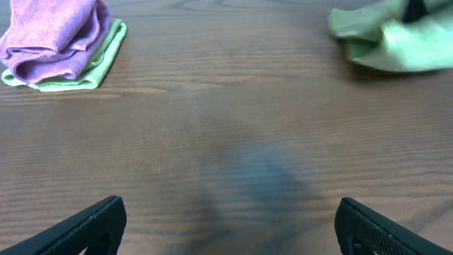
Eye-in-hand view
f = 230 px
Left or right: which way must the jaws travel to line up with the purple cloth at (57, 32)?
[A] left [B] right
[A] left
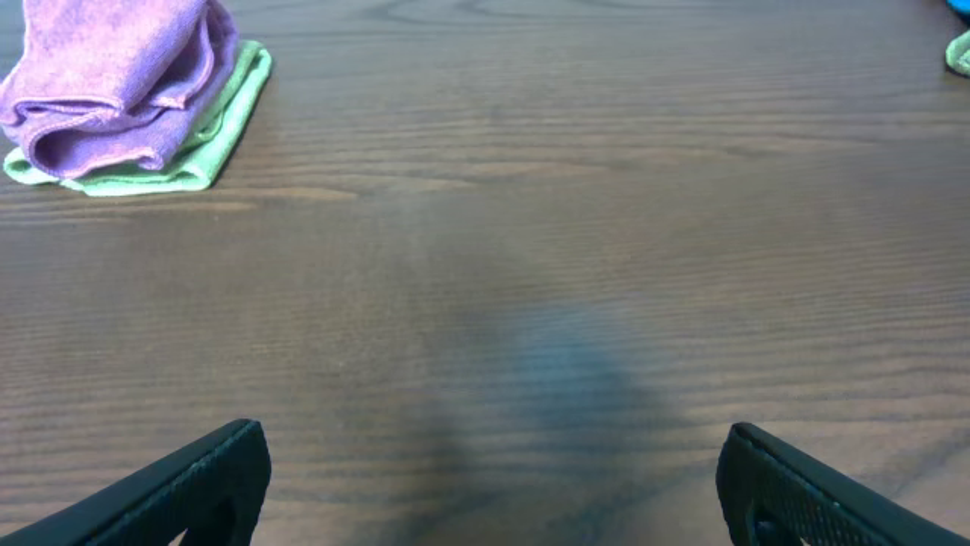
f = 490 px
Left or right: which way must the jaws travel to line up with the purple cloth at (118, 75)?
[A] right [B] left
[B] left
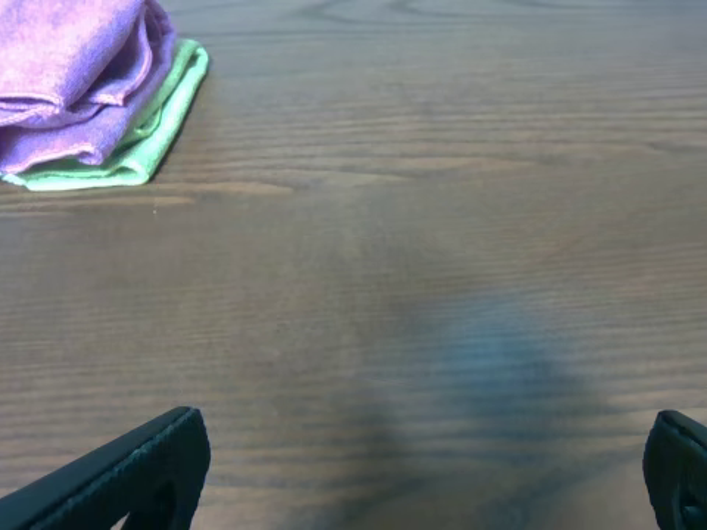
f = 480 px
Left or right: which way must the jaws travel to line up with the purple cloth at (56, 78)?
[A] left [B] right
[A] left
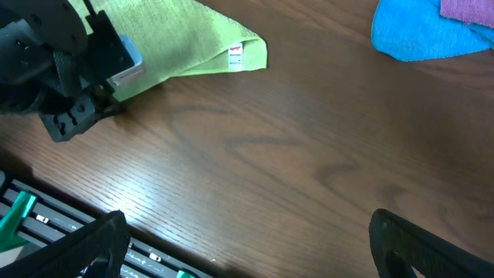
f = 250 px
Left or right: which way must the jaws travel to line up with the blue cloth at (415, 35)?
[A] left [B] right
[B] right
